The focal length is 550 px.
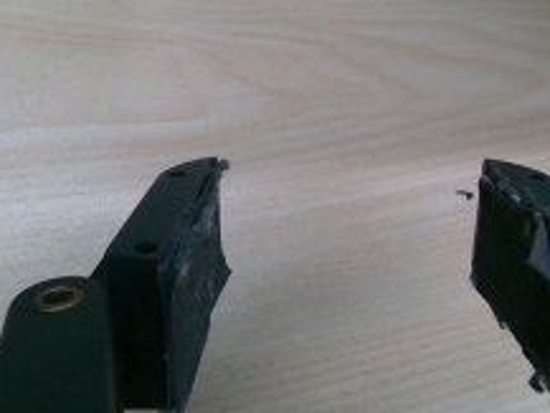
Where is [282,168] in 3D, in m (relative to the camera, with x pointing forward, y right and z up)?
(0.151, 0.002, 0.011)

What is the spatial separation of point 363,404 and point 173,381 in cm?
6.3

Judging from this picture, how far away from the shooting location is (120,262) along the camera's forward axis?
72 millimetres

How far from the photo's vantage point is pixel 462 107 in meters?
0.179

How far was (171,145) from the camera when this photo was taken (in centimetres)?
14.6

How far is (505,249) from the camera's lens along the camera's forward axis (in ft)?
0.299

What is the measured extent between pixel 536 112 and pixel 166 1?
0.428 feet

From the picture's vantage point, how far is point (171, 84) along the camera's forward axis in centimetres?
15.5

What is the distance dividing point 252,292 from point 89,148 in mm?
55

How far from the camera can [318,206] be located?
147 mm

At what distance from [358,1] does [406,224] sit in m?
0.088

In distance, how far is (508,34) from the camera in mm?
205

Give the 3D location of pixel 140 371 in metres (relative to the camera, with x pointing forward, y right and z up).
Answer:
(0.075, -0.018, -0.022)

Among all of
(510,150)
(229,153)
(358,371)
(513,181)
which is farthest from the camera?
(510,150)

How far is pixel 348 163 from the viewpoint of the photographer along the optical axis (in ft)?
0.515

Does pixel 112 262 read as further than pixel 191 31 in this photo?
No

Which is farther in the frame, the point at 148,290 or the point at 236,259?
the point at 236,259

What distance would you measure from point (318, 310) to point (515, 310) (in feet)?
0.178

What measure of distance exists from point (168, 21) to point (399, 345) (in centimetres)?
11.4

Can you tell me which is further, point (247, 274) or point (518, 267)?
point (247, 274)

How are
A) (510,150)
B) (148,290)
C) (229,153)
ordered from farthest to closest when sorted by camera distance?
(510,150) → (229,153) → (148,290)

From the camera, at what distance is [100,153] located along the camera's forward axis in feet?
0.460

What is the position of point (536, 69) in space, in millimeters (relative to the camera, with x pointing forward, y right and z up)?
(198, 98, 51)
